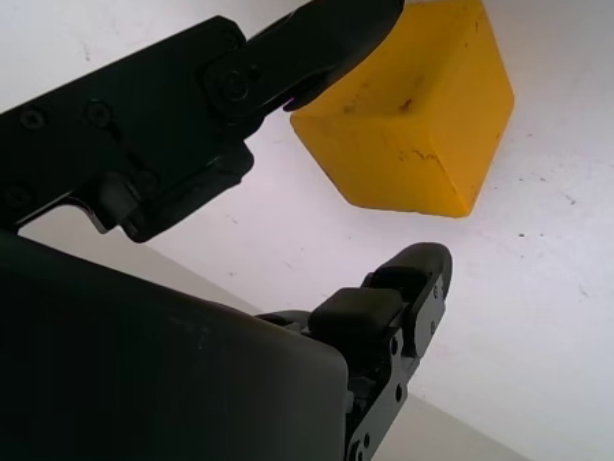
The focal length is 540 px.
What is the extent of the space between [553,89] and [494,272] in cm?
15.1

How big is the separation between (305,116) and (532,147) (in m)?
0.094

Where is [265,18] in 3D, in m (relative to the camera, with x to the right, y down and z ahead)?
(-0.016, -0.083, 0.208)

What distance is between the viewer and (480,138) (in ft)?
0.535

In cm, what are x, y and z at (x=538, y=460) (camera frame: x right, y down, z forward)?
(29.2, 29.1, 68.4)

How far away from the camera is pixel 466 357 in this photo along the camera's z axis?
1.505 ft

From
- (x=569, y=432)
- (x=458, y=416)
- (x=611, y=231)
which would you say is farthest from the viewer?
(x=458, y=416)

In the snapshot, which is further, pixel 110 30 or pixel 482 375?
pixel 482 375

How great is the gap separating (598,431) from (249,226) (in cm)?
35.0

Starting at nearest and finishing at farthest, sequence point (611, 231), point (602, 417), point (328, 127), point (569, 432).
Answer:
1. point (328, 127)
2. point (611, 231)
3. point (602, 417)
4. point (569, 432)

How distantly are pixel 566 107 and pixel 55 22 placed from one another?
0.877ft

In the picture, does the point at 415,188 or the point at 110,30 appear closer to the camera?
the point at 415,188

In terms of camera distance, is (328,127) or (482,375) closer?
(328,127)

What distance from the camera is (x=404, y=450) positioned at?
3.009 feet

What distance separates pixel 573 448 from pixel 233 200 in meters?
0.436

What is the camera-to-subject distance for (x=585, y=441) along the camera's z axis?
1.677 feet

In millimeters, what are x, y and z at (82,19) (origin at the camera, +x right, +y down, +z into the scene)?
(-118, -111, 277)

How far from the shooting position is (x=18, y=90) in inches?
16.64

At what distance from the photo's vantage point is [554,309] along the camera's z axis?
0.308 m

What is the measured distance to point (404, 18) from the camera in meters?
0.164

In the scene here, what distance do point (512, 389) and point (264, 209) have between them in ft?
0.904

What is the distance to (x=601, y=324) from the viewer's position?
0.969ft

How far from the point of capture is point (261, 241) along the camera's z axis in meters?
0.454
